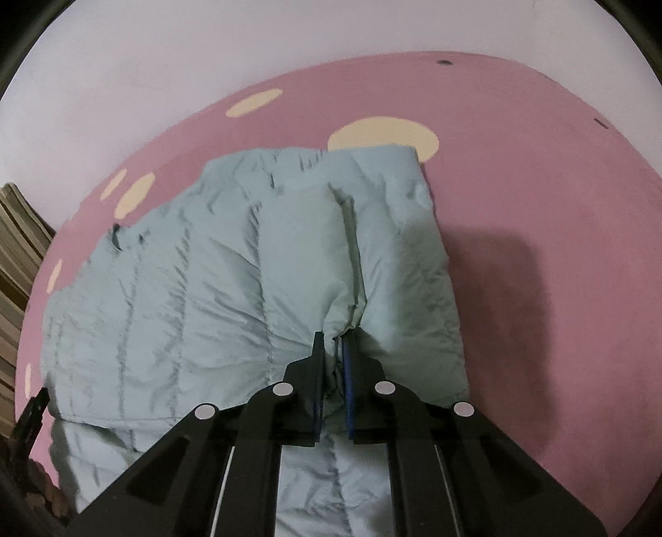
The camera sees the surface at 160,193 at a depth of 0.262 metres.
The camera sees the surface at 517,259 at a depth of 0.124 metres.
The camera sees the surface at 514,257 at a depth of 0.125 metres.
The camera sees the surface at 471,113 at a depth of 0.212 metres.
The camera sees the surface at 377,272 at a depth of 0.120 metres.
